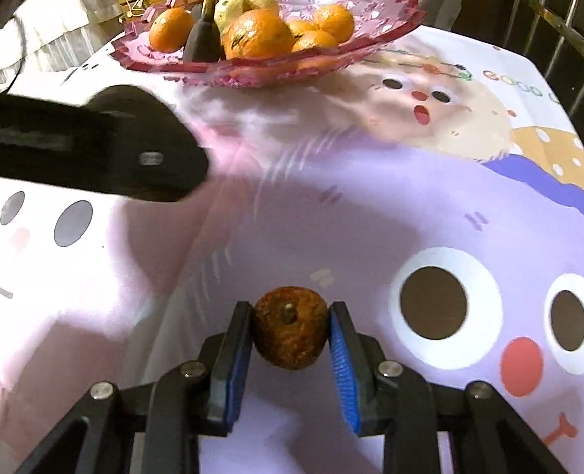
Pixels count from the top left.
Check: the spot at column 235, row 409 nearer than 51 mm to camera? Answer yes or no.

No.

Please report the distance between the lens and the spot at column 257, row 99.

~236 mm.

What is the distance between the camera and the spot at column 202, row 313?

~152 mm.

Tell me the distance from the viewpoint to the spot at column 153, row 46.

~219 mm.

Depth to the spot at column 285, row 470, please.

~111 mm.

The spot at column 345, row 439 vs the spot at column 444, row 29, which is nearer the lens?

The spot at column 345, row 439.

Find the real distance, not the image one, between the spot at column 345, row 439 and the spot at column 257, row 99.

~244 mm.

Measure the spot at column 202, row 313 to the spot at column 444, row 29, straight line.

~624 mm.

